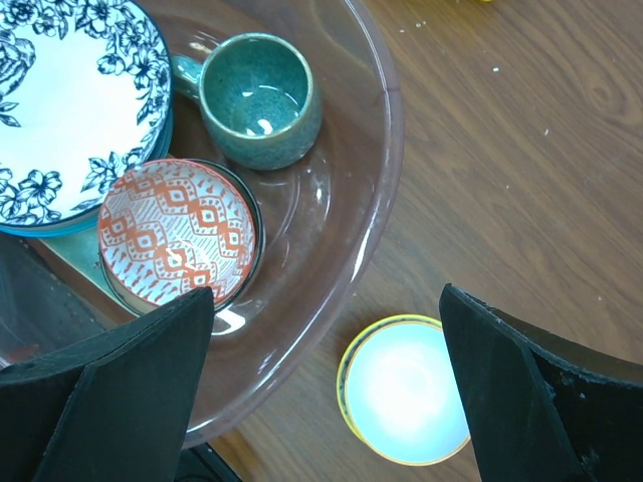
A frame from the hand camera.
Checking: how far is the wooden bench seen at column 522, row 151 from my camera right now?
Answer: 16.3 inches
Is point column 74, row 341 more remote from the camera than point column 587, row 404?
Answer: yes
Need depth of point column 522, row 29 from the camera.
Answer: 16.7 inches
